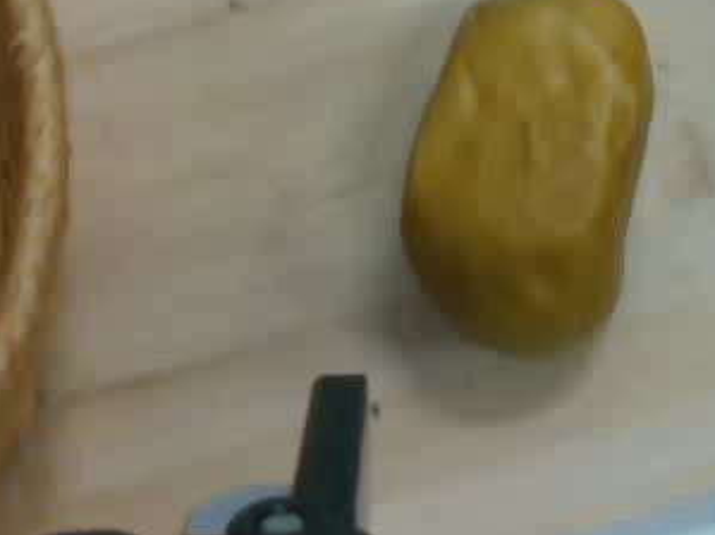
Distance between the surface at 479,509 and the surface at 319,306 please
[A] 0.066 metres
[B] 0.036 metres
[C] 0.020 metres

[A] 0.066 metres

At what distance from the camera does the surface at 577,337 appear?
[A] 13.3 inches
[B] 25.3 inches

[A] 13.3 inches

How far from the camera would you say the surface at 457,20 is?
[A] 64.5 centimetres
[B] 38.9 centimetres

[B] 38.9 centimetres

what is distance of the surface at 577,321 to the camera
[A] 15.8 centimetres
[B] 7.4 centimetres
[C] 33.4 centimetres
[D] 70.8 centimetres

[C] 33.4 centimetres

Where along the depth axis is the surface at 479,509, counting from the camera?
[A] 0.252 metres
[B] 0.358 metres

[B] 0.358 metres

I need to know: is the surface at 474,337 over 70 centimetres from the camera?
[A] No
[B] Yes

[A] No

